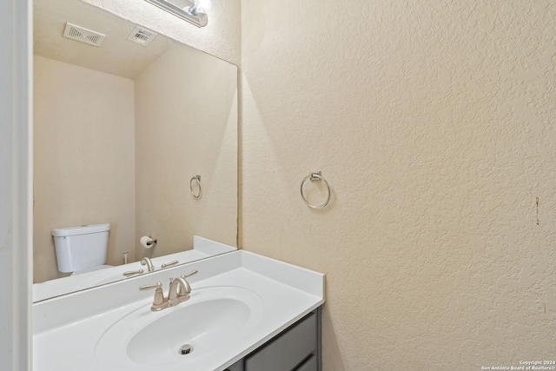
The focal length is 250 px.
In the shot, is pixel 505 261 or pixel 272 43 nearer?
pixel 505 261

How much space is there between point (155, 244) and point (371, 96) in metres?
1.07

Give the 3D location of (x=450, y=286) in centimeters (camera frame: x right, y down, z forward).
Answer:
(50, 29, 73)

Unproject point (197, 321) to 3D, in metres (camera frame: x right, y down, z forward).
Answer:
(-0.32, 0.55, 1.01)

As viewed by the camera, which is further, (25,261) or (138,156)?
(138,156)

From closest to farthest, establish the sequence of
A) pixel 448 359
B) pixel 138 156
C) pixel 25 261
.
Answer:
pixel 25 261 < pixel 448 359 < pixel 138 156

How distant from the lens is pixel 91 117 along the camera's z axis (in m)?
0.96

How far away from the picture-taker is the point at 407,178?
797 mm

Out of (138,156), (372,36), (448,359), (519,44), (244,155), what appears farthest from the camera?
(244,155)

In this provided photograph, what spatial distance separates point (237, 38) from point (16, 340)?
1.44m

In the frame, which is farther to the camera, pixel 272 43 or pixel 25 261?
pixel 272 43

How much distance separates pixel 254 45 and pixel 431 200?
1.09m

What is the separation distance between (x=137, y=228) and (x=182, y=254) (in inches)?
9.2

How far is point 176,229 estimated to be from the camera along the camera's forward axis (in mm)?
1207

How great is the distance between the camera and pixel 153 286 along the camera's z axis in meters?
0.98

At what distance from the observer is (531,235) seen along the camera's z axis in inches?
24.2

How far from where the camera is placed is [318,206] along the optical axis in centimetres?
102

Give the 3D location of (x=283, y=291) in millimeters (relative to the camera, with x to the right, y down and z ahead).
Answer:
(24, 453, 1074)

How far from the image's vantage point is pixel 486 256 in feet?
2.20

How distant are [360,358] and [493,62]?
102 cm

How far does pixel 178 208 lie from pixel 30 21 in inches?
40.4

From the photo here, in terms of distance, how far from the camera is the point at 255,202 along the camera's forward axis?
1.29 metres

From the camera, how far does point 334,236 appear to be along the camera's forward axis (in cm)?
98
